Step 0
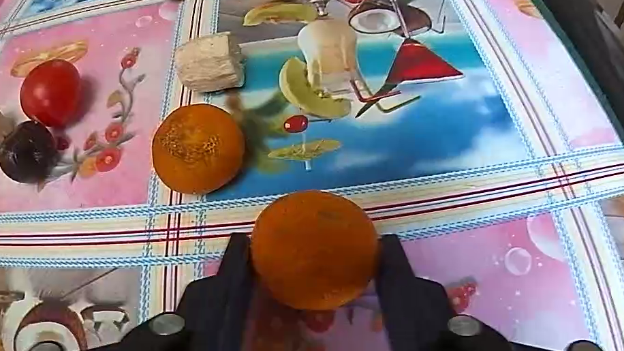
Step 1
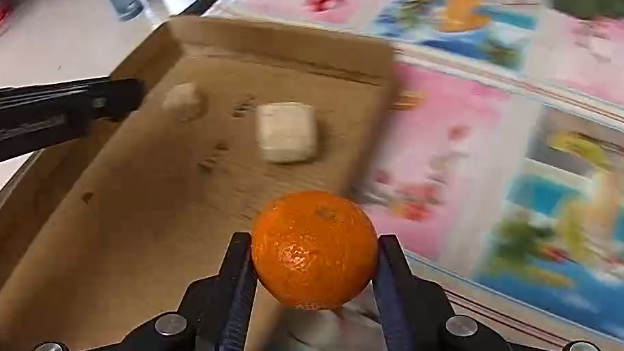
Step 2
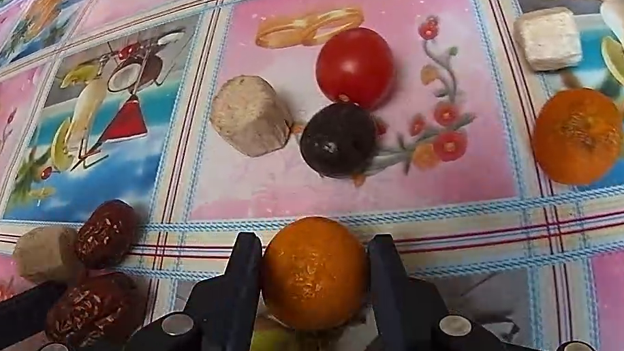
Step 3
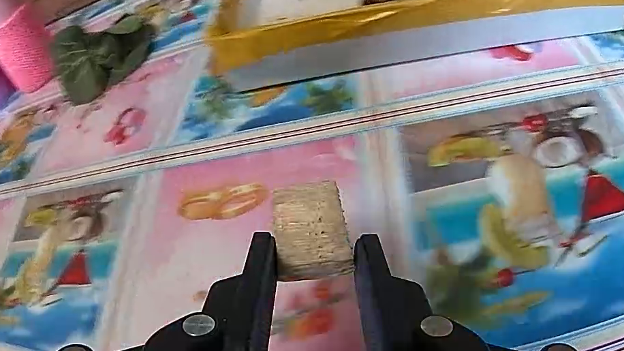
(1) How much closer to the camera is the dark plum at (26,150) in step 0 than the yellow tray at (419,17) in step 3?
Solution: 9.0 cm.
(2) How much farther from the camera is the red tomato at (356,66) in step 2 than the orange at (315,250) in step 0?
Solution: 4.1 cm.
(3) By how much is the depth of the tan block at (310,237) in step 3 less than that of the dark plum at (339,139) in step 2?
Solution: 2.2 cm.
